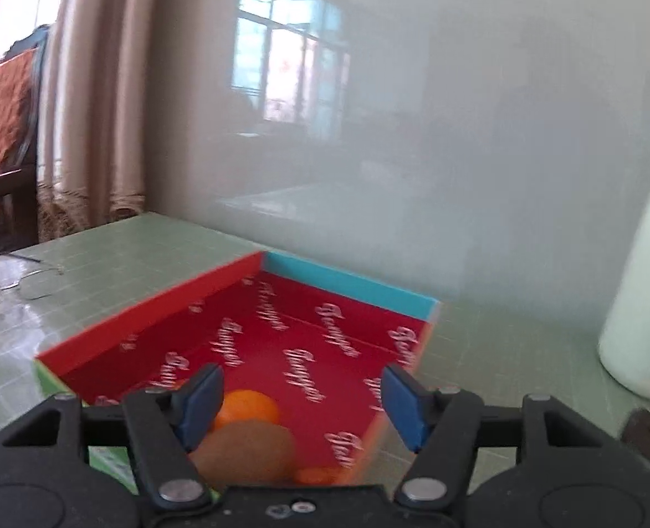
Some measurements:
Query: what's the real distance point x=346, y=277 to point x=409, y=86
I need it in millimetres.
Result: 273 mm or so.
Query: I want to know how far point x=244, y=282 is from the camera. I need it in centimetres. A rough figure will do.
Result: Roughly 36 cm from the viewpoint.
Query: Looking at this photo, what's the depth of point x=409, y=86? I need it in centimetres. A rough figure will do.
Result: Its depth is about 47 cm.
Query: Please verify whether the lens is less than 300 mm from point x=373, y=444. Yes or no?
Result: Yes
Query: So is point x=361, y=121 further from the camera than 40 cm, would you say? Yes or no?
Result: Yes
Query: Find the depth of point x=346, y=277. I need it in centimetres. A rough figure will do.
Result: The depth is 36 cm.
